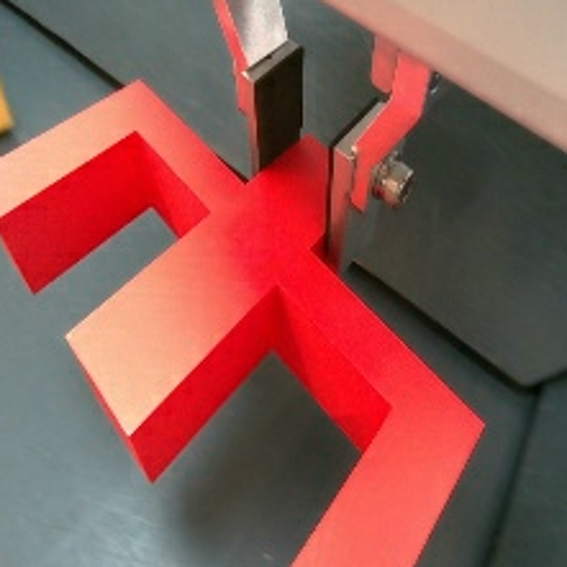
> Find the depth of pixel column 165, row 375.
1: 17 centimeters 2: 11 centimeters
2
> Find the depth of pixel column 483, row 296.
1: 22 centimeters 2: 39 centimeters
1
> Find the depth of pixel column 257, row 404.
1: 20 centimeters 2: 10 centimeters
1
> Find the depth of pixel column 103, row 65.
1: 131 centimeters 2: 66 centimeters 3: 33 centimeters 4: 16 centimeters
3
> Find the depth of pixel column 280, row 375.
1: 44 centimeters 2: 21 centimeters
2
